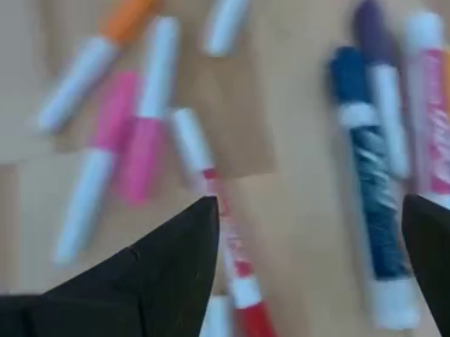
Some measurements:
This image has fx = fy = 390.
What forward advance puts the fingertips level with the blue marker located at (370, 183) (cm)? Tell me briefly.

It's 5.2 centimeters.

Is the blue marker located at (370, 183) right of the gripper or left of it? Tell me briefly.

It's right for the blue marker located at (370, 183).

